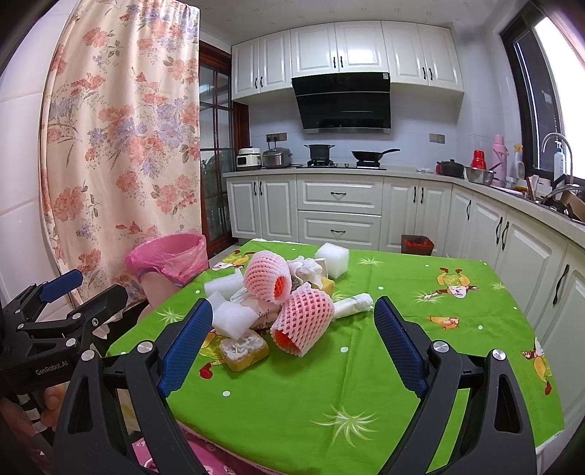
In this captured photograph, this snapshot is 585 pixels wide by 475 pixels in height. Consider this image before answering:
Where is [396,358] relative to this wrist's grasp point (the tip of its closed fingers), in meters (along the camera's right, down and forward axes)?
(0.047, 0.019, -0.041)

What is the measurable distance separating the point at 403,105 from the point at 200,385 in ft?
8.22

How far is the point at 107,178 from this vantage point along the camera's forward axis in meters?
0.51

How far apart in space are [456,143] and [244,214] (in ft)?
7.66

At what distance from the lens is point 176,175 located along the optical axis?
2.544 feet

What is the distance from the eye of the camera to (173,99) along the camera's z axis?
667 mm

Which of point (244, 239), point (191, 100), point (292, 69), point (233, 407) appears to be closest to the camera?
point (233, 407)

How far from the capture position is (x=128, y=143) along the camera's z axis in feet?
1.72

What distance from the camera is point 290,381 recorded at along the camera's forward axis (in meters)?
0.27

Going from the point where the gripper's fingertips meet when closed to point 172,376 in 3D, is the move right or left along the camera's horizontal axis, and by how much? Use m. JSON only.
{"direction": "left", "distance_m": 0.050}

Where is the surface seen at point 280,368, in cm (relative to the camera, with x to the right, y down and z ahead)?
(-1.9, 18.3, 29.0)

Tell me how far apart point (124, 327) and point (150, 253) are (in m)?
0.27

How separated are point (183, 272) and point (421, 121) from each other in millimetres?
2364

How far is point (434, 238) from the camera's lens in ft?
5.31

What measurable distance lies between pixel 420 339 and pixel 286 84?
232.8cm

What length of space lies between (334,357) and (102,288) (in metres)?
0.66

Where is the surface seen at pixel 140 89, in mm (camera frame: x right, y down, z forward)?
(-541, -537, 518)

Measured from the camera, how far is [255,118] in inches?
94.16

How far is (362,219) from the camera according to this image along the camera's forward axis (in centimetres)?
181.5

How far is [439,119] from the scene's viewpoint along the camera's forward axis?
1.67m

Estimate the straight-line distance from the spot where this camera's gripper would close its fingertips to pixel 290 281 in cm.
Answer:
20.7

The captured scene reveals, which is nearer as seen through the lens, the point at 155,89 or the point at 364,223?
the point at 155,89

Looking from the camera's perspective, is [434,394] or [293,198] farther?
[293,198]

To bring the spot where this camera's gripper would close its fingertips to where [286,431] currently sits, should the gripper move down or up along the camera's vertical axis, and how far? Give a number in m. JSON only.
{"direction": "down", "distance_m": 0.185}

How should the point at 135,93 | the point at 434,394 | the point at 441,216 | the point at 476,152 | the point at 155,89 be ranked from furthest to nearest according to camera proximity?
1. the point at 441,216
2. the point at 476,152
3. the point at 155,89
4. the point at 135,93
5. the point at 434,394

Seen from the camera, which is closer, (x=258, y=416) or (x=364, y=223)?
(x=258, y=416)

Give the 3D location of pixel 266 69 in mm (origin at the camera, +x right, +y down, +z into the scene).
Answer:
(-278, -1754, 1788)
